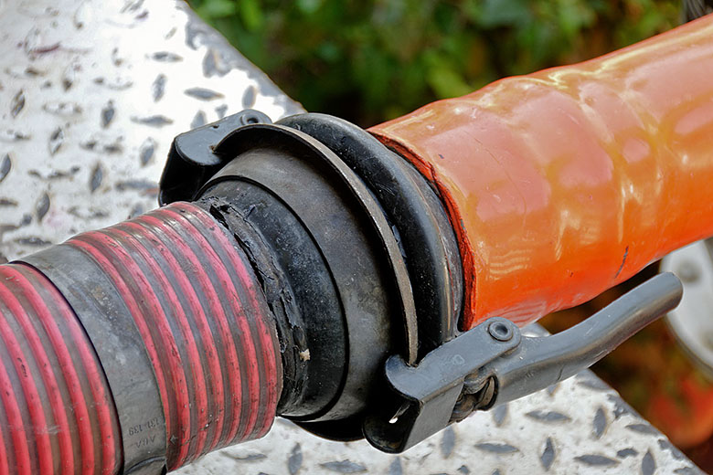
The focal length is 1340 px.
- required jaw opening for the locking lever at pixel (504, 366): 4.3 cm.
